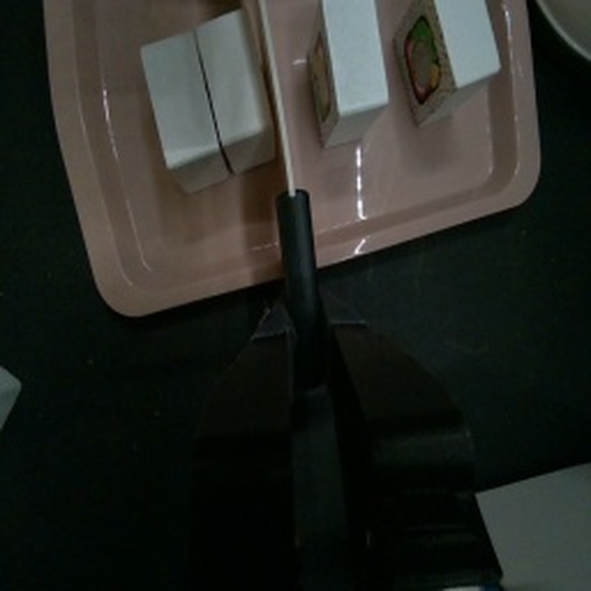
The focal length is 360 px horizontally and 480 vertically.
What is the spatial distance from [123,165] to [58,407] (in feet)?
0.304

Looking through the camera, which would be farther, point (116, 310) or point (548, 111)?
point (548, 111)

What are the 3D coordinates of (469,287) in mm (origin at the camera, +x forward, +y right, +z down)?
(192, 92, -2)

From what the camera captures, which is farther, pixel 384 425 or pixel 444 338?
pixel 444 338

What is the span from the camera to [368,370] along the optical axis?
95 mm

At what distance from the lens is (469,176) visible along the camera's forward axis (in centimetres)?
19.0

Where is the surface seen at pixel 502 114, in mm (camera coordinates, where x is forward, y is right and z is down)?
(187, 107, -70)

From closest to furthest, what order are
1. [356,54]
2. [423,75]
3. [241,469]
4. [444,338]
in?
1. [241,469]
2. [356,54]
3. [423,75]
4. [444,338]

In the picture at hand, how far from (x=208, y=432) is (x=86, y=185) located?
0.443 ft

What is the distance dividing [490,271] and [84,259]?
208 millimetres

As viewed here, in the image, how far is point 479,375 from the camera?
0.191 m

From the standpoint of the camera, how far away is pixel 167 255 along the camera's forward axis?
0.176m

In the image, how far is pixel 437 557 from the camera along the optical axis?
6.8 cm

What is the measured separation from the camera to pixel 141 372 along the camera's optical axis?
0.576 feet

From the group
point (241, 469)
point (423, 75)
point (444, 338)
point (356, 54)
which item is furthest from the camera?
point (444, 338)

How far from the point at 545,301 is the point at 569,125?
75mm

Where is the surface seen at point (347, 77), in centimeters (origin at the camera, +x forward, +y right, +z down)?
(14.1, 2.0, -6.3)

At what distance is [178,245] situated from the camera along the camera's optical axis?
177mm

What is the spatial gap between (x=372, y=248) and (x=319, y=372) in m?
0.068

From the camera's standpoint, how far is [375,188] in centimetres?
18.5

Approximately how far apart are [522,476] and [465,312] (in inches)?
2.87

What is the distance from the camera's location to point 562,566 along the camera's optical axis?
14.4 centimetres

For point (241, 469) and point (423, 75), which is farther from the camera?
point (423, 75)
